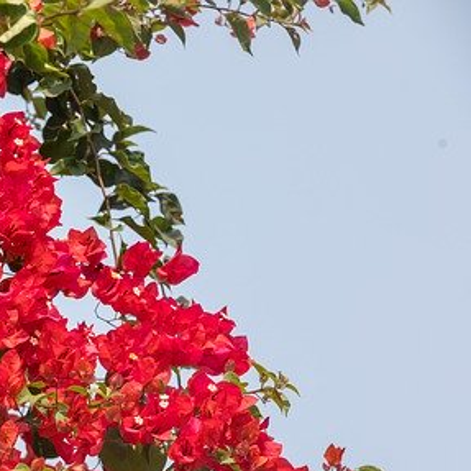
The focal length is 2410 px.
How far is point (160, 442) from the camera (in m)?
2.100
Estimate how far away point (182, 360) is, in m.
2.161
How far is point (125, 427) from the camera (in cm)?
208.1
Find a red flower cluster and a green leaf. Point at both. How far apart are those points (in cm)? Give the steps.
Red flower cluster: at (0, 391), depth: about 207.7 cm
Green leaf: at (130, 460), depth: about 212.1 cm
Difference across the image: about 13.0 cm
Depth difference = 212.1 - 207.7 = 4.4 cm
Total distance = sqrt(difference across the image^2 + depth difference^2) = sqrt(13.0^2 + 4.4^2) = 13.7 cm
